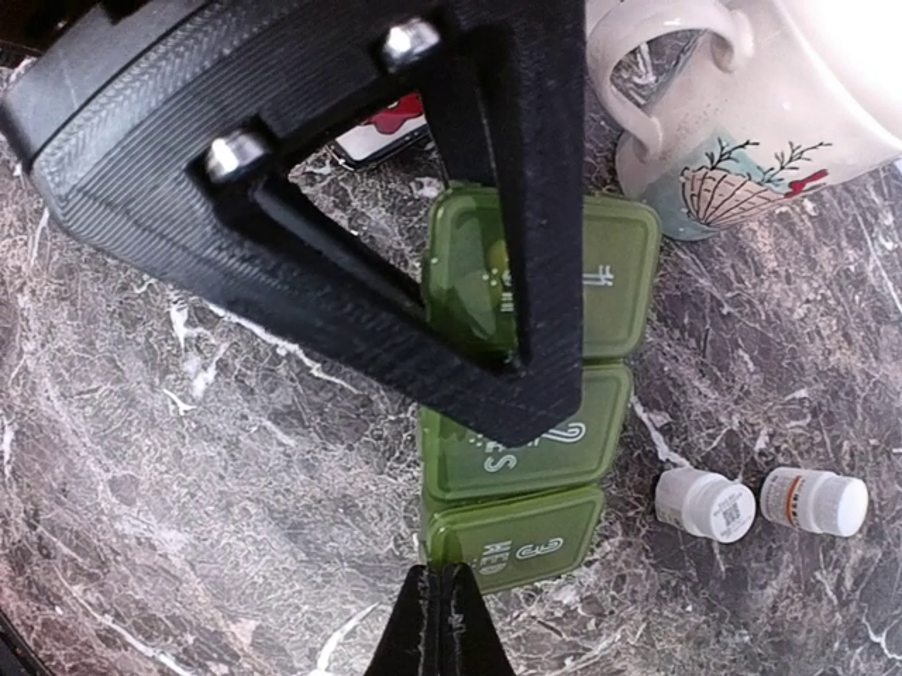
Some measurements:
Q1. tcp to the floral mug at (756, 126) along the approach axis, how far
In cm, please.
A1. 8.8

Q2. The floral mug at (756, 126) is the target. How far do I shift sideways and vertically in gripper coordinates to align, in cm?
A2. right: 10.9, up: 9.7

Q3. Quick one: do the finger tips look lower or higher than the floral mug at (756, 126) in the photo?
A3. lower

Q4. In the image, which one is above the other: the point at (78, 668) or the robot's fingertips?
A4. the robot's fingertips

